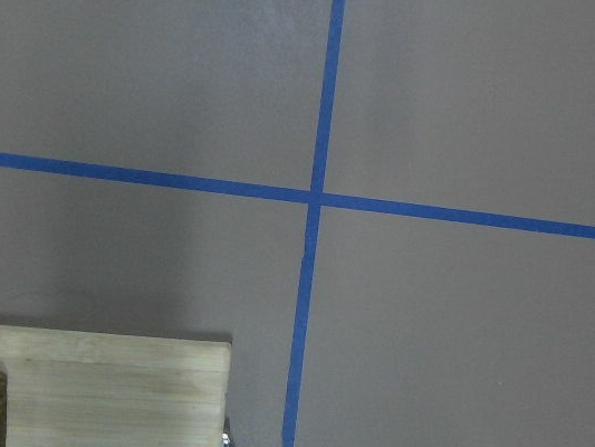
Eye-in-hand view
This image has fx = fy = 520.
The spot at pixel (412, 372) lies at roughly 16.1 inches from the camera.
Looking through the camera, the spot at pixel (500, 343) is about 16.3 inches away.
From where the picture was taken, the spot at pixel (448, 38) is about 16.5 inches away.
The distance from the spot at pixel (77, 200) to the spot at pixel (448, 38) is 12.6 inches.
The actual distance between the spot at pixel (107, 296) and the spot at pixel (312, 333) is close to 6.1 inches.
